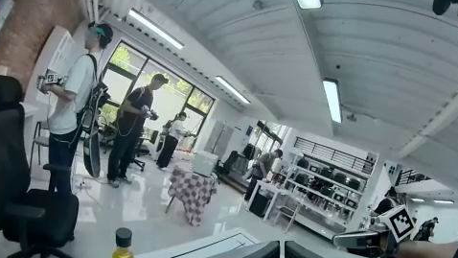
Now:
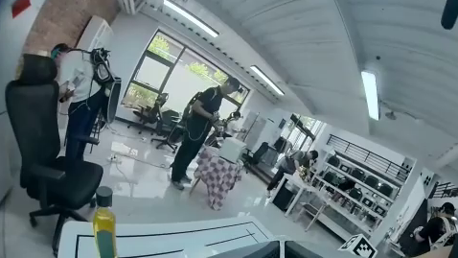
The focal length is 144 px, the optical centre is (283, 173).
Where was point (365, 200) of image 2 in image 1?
[336, 196]
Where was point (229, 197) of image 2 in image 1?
[206, 210]
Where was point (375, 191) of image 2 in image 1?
[344, 186]
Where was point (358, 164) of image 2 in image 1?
[326, 163]
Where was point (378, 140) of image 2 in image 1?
[342, 139]
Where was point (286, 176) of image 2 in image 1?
[259, 183]
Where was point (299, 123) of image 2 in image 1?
[266, 128]
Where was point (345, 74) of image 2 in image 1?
[308, 82]
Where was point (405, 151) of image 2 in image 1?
[368, 146]
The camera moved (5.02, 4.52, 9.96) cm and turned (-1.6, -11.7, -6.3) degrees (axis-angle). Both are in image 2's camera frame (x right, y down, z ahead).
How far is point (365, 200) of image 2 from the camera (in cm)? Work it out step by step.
In image 1: (336, 196)
Lens distortion: too large to triangulate
Depth by eye ≈ 335.6 cm
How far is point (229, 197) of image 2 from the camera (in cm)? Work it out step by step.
In image 1: (206, 210)
Lens distortion: too large to triangulate
Depth by eye ≈ 271.4 cm
